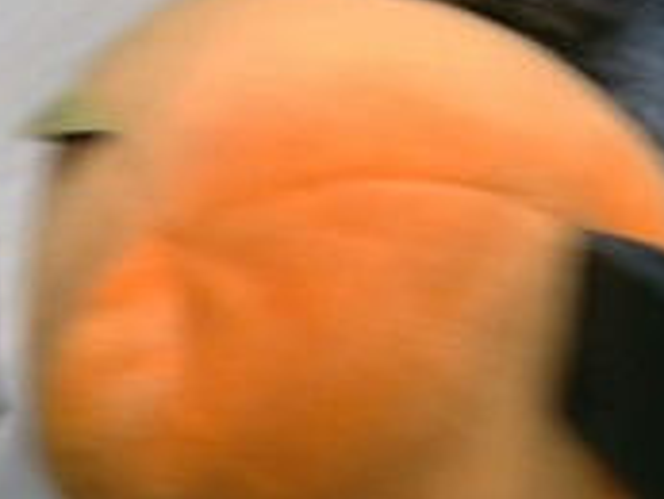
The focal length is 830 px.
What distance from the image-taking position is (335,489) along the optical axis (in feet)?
0.311

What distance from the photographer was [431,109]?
0.338ft

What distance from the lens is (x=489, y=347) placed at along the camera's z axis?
89 millimetres

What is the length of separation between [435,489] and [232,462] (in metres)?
0.024

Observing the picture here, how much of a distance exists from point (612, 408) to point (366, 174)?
0.036 metres

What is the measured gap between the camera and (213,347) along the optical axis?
0.093 meters

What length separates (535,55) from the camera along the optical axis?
0.110 meters

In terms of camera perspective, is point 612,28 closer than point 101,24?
Yes

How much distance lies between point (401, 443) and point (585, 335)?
23 mm

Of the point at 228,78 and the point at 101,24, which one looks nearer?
the point at 228,78

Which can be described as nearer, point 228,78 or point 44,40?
point 228,78

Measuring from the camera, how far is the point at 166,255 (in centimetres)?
9.6

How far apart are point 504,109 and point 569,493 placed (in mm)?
45

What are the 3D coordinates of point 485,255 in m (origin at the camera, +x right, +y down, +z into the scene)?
(0.015, 0.001, 0.089)

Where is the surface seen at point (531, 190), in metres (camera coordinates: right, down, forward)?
(0.021, -0.007, 0.096)

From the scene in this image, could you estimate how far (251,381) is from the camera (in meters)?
0.092

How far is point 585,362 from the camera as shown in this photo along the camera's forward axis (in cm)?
9.1

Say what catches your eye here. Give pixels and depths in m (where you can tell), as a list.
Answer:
- fruit (347, 343): 0.095 m
- small pale tag (71, 124)
